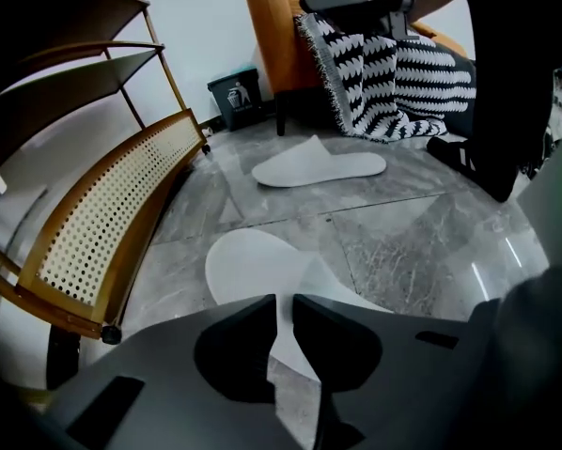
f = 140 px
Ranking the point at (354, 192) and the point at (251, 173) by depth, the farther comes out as the point at (251, 173).
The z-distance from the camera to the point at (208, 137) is 31.1 inches.
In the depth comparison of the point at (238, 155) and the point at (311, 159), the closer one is the point at (311, 159).
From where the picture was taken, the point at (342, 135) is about 14.9 inches away.
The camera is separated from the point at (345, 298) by 5.3 inches.
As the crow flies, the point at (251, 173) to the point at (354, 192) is 9.2 inches.
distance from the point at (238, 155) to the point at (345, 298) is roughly 18.5 inches
